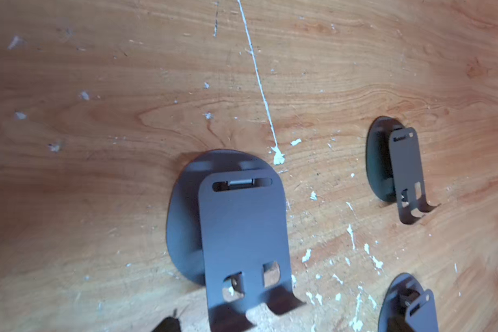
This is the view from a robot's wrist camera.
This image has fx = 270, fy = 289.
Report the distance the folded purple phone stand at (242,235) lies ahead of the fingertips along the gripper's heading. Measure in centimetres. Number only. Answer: 6.8
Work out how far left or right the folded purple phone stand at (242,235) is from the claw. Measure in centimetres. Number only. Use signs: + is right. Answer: -2.3
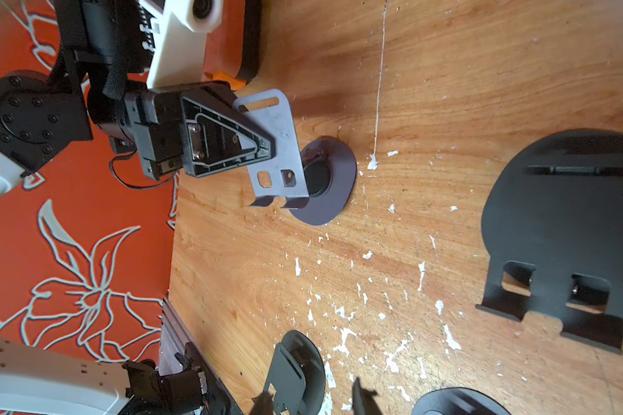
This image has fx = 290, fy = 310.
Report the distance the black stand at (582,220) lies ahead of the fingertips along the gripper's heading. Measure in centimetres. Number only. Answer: 7.2
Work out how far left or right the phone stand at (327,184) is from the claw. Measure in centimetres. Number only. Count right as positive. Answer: 1.2
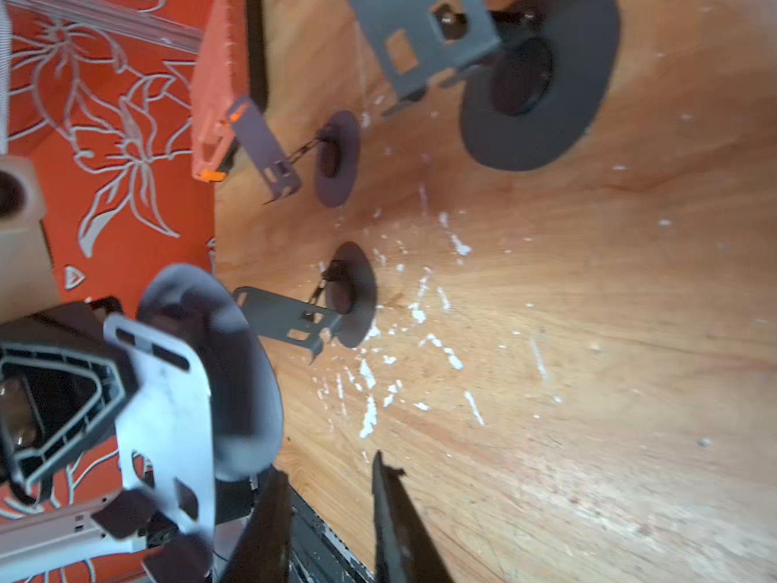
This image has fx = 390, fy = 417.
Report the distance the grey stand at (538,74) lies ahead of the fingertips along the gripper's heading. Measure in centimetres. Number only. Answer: 14.7
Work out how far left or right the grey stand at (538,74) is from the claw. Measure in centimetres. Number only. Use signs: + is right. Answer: 10.0
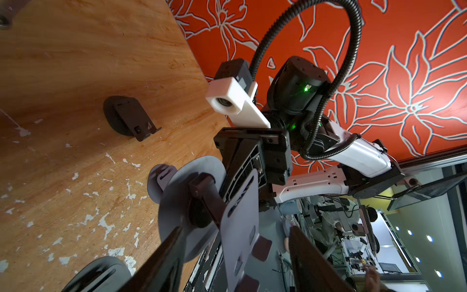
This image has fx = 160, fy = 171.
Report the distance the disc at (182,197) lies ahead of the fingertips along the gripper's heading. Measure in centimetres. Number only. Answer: 3.6
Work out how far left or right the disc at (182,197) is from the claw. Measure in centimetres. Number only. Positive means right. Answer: -4.3
